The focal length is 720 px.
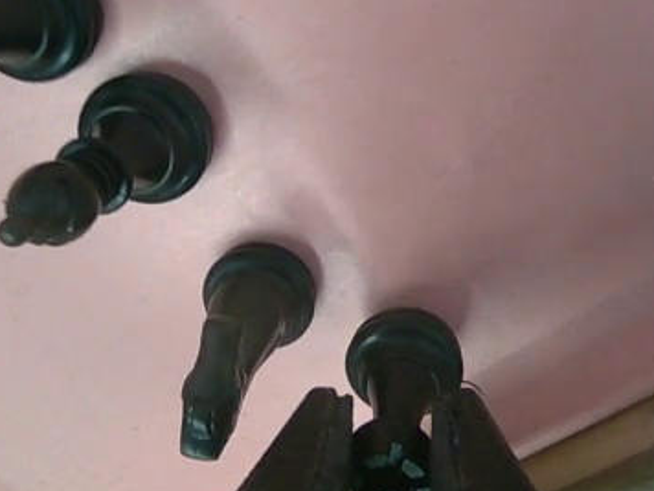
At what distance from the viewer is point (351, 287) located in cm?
11.5

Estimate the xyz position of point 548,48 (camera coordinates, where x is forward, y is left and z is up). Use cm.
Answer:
(9.2, -3.0, 2.6)

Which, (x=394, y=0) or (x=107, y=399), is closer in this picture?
(x=394, y=0)

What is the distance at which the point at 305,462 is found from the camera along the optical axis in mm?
73

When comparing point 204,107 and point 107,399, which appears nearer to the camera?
point 204,107

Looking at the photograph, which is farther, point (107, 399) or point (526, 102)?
point (107, 399)

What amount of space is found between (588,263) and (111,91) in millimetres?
74

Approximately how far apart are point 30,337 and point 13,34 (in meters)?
0.060

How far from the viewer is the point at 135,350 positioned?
0.424 ft

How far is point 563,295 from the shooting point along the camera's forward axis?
10.8 cm

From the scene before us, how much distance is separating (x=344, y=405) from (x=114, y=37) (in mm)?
61

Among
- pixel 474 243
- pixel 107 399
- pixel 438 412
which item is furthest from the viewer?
pixel 107 399

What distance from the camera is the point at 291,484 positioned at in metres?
0.069

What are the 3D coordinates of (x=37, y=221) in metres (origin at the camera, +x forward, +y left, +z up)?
(0.082, 0.032, 0.003)

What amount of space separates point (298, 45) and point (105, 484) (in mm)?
94

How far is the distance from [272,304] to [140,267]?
0.028 meters

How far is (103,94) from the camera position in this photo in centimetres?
10.3

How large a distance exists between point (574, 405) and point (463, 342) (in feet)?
0.063

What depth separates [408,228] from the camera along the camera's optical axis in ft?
0.356

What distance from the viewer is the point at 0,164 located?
117 millimetres

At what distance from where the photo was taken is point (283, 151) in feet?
0.350

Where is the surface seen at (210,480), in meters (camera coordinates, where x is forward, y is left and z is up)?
(0.140, 0.021, -0.043)

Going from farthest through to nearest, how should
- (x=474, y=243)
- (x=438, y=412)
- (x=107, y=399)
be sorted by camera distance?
(x=107, y=399), (x=474, y=243), (x=438, y=412)
